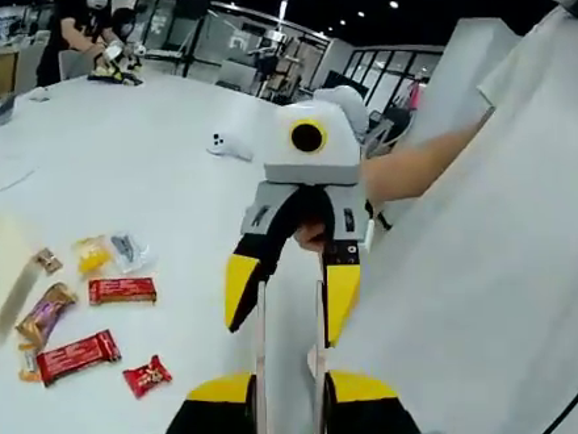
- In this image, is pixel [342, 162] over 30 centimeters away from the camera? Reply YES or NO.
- NO.
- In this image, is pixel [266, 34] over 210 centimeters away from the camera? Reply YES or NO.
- YES.
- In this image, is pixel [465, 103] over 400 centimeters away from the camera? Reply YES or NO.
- NO.
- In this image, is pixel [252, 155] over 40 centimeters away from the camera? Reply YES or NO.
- YES.
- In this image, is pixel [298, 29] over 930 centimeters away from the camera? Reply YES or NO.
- NO.
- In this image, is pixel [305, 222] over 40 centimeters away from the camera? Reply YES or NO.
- NO.
